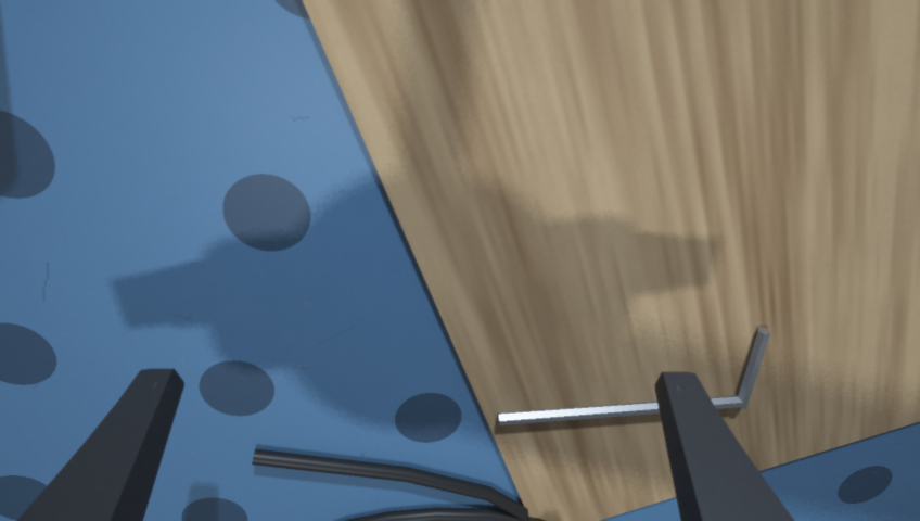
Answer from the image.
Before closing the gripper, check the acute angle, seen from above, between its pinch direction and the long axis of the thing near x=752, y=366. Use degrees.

0 deg

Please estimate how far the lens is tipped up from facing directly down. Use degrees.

30 deg

